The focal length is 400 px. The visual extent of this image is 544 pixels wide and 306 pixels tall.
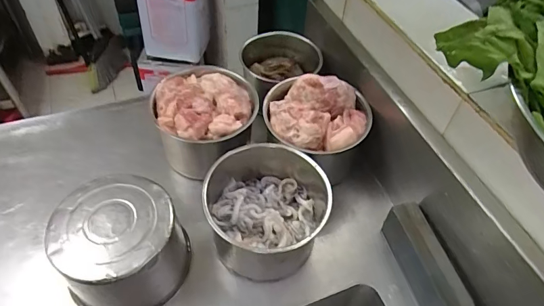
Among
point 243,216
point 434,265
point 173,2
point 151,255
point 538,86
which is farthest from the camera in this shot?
point 173,2

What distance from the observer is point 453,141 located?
1.818ft

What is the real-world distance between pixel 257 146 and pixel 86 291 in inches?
11.98

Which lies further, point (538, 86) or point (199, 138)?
point (199, 138)

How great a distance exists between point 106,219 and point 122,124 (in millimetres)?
312

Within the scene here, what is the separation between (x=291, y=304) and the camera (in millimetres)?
557

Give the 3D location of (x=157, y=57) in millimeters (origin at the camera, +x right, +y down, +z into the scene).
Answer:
(-554, -462, 1922)

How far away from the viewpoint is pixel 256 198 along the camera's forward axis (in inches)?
24.49

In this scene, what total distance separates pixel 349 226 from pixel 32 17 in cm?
251.2

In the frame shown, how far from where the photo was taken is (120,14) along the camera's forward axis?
221.5 centimetres

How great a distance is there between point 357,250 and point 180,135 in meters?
0.33

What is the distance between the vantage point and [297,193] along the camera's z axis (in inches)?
24.87

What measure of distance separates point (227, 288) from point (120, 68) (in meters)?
2.25

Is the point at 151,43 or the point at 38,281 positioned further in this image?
the point at 151,43

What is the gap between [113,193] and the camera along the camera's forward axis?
1.753 feet

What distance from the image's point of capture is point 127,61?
246.1cm

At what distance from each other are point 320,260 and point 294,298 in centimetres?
7.2

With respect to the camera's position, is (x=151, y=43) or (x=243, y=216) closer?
(x=243, y=216)

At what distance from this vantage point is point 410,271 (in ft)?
1.86

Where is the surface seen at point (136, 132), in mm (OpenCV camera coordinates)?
(-262, -40, 765)

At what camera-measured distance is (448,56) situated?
0.41 metres

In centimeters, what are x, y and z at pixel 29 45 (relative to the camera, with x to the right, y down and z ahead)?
(-150.7, -66.6, 245.6)

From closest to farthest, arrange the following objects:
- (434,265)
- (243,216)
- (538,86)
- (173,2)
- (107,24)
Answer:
(538,86), (434,265), (243,216), (173,2), (107,24)
